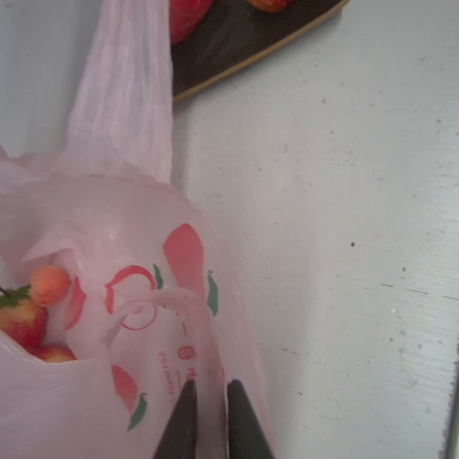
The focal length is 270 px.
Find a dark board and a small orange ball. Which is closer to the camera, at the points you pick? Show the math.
Dark board: pixel (230, 49), depth ≈ 22.3 cm
Small orange ball: pixel (49, 290), depth ≈ 28.6 cm
Comparison: 22.3 < 28.6
Closer: dark board
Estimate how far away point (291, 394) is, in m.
0.20
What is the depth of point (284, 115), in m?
0.21
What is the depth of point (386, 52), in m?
0.18
